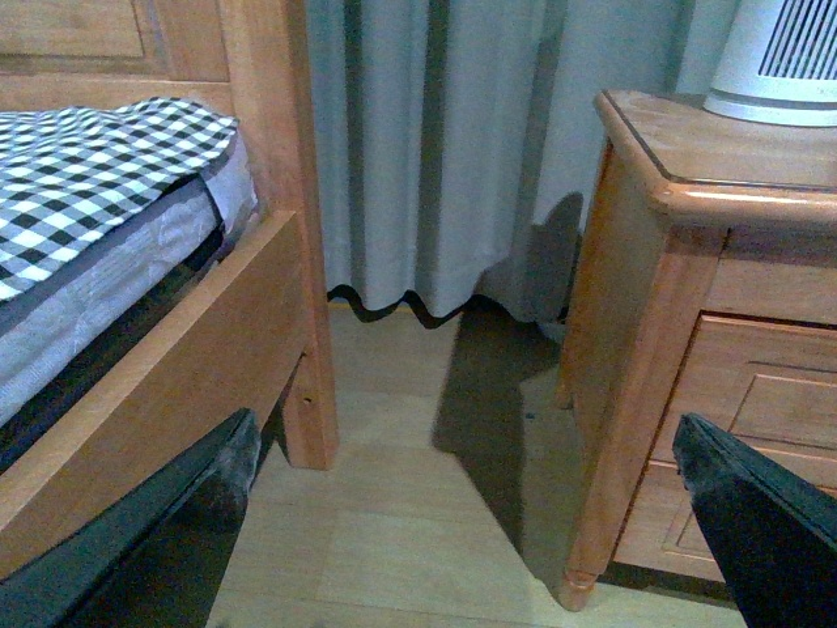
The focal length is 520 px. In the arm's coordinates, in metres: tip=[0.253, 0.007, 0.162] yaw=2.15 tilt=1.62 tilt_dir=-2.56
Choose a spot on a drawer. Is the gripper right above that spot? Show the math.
Drawer: at (774, 275)
Going straight down, the gripper lands: below the image
Error right in the image: about 0.233 m
Error up in the image: about 0.242 m
Image right, in the arm's axes = (cos(yaw), sin(yaw)) = (cos(2.15), sin(2.15)) = (-0.547, 0.837)
Image up, in the arm's axes = (-sin(yaw), cos(yaw)) = (-0.837, -0.547)
Move = error right * image right + error up * image up = 0.233 * (-0.547, 0.837) + 0.242 * (-0.837, -0.547) = (-0.330, 0.063) m
New position = tip + move = (0.253, 0.007) + (-0.330, 0.063) = (-0.077, 0.070) m
Length of the move = sqrt((-0.330)^2 + 0.063^2) = 0.336 m
Lined up (within 0.02 m)? 0.336 >= 0.02, so no
